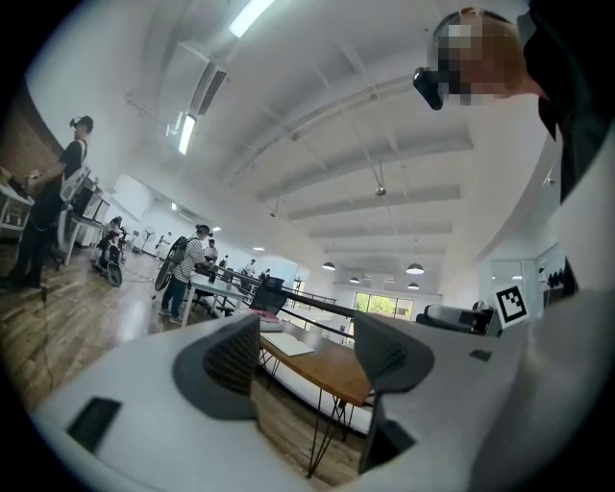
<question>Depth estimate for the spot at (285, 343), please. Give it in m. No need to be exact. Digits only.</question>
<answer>0.8</answer>
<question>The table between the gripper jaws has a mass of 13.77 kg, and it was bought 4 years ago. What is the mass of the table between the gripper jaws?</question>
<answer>13.77 kg</answer>
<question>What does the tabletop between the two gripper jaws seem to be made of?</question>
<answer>Wood</answer>
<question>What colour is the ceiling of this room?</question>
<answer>The ceiling is white.</answer>
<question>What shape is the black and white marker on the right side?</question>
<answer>Roughly square</answer>
